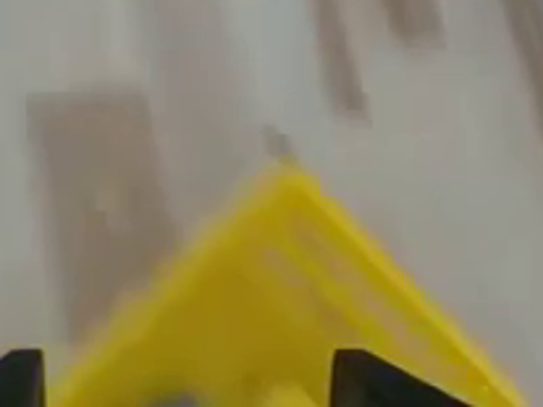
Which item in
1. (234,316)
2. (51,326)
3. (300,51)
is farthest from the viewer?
(300,51)

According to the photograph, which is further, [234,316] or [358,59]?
[358,59]

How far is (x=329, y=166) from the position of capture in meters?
0.340

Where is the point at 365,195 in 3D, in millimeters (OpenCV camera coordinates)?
(35, -3, 342)

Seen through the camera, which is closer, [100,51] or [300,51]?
[100,51]

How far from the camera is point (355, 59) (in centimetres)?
35.4

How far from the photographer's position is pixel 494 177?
36.4 centimetres

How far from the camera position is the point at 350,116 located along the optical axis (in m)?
0.348

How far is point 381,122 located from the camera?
352 mm

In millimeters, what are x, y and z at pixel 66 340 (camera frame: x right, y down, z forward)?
(-72, 48, 290)

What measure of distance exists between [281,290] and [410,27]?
0.414 feet

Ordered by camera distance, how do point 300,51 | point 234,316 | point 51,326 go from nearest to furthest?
point 51,326, point 234,316, point 300,51

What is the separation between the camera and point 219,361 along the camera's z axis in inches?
12.02

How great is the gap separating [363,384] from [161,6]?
25.8 cm

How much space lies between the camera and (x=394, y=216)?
34.4 cm

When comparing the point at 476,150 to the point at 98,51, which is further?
the point at 476,150

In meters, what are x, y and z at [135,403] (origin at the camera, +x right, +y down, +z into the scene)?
(-0.048, 0.070, 0.292)

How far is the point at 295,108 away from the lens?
1.116 feet

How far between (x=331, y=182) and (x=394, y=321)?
0.072 meters

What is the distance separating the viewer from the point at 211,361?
0.304m

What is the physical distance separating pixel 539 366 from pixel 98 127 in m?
0.194

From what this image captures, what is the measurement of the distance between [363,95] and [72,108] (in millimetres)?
117

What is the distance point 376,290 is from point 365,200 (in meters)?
0.067
